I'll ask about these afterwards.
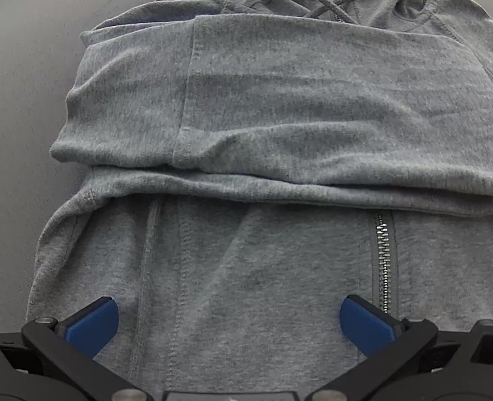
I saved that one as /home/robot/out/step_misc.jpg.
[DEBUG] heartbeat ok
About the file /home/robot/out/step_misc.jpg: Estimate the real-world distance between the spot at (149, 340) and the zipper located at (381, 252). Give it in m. 0.117 m
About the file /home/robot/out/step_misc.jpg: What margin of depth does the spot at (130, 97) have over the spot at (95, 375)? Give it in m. 0.117 m
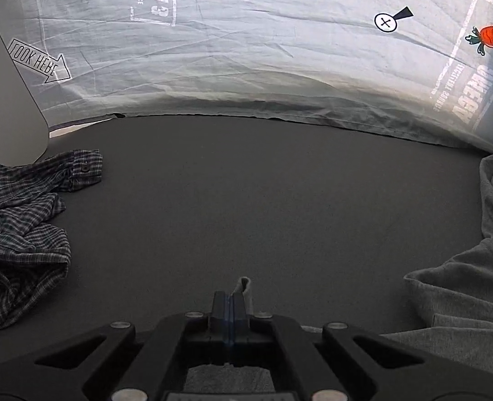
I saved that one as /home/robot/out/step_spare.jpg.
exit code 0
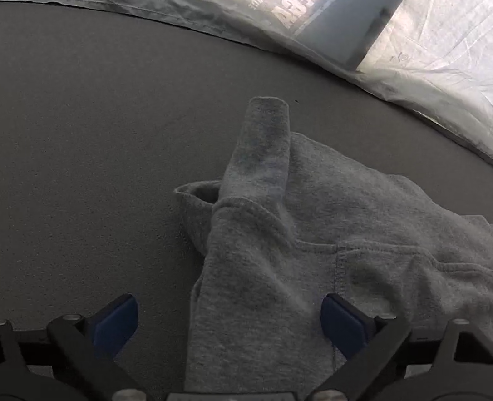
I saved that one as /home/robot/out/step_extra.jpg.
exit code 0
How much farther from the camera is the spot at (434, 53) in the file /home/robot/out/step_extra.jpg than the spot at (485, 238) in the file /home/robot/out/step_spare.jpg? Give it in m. 0.071 m
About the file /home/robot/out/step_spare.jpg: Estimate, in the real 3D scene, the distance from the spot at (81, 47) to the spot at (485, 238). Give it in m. 0.657 m
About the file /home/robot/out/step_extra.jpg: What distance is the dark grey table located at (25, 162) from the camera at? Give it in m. 0.198 m
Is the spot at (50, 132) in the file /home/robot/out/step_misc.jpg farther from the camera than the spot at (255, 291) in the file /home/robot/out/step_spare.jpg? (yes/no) No
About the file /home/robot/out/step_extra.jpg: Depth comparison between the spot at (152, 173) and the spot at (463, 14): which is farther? The spot at (463, 14)
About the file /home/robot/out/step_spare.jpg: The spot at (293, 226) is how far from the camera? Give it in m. 0.339 m
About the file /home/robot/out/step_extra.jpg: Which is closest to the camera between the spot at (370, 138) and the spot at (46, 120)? The spot at (46, 120)
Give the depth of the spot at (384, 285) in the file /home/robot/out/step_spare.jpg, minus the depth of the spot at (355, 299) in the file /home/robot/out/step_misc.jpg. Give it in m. 0.143 m
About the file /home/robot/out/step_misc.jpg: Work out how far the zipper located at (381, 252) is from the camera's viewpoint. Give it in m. 0.150 m
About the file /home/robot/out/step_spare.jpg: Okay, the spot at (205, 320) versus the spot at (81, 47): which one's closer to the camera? The spot at (205, 320)
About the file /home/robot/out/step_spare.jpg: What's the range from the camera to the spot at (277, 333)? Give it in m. 0.092 m
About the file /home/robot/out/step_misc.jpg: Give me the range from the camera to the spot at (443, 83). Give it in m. 0.172 m
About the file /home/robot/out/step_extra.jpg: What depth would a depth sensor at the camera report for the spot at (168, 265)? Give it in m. 0.197 m
